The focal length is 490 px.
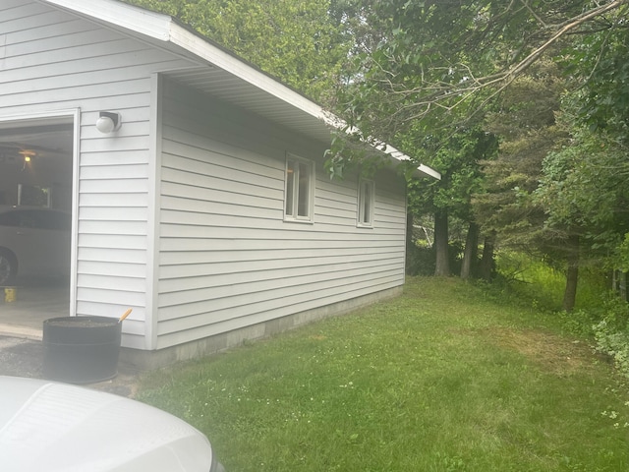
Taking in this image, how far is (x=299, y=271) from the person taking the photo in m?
7.88

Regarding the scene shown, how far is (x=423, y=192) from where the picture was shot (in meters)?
16.6

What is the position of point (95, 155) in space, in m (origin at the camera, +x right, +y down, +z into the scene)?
(-2.28, -0.83, 5.13)

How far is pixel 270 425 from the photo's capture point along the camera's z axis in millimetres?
3719

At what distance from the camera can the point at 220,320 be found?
19.4ft

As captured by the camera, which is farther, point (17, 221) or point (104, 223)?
point (17, 221)

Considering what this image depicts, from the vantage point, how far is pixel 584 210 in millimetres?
6434

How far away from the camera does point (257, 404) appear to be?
13.3 ft

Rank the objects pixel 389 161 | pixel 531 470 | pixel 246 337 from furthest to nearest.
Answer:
pixel 246 337 > pixel 389 161 > pixel 531 470

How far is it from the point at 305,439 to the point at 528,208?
9.42 meters

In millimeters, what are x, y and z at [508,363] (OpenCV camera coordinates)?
(2421, 1588, 6148)

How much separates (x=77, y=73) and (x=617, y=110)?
533 centimetres

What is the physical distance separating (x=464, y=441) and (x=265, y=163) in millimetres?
4403

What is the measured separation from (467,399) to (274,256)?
11.4 ft

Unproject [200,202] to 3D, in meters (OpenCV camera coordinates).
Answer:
(-1.28, -0.38, 5.50)

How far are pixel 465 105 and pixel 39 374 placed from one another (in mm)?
4757

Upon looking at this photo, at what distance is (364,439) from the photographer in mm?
3596

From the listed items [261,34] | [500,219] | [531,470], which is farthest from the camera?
[261,34]

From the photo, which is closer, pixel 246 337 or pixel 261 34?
pixel 246 337

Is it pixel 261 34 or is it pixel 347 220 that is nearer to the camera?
pixel 347 220

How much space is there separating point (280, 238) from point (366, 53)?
12.1 ft

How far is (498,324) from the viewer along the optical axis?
9.27 meters

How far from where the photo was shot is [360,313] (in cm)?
977
